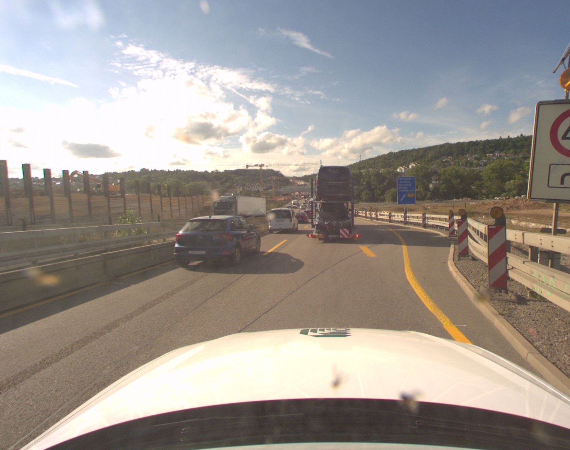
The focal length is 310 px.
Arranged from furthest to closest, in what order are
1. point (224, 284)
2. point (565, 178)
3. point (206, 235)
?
point (206, 235) → point (224, 284) → point (565, 178)

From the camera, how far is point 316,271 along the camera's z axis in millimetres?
7647

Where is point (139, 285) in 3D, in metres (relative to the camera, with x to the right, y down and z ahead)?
(-2.98, 1.24, 6.91)

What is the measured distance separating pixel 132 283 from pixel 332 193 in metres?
10.2

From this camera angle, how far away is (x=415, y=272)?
7.22 metres

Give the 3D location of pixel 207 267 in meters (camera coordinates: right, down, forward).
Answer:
(-1.95, 1.07, 8.42)

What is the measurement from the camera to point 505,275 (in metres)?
4.76

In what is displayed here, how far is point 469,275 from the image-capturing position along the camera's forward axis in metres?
6.45

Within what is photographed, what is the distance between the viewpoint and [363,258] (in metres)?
9.61

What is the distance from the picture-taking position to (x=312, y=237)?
15.0 m

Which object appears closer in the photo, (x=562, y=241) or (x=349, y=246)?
(x=349, y=246)

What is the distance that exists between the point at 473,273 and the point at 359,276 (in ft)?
8.38

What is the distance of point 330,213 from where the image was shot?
15520 mm

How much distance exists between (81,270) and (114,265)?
0.95m

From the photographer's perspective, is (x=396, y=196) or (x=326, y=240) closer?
(x=326, y=240)

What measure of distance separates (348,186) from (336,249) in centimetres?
453

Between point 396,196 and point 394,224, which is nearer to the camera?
point 394,224

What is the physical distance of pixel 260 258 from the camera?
1018 centimetres

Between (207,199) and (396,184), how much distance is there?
165 feet

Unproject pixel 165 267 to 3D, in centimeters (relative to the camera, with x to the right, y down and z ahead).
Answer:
(-321, 113, 898)

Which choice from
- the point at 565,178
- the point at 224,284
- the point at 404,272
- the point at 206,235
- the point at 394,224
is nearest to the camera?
the point at 565,178

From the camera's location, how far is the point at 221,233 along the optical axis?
846 cm

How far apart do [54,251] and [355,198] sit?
12.0m
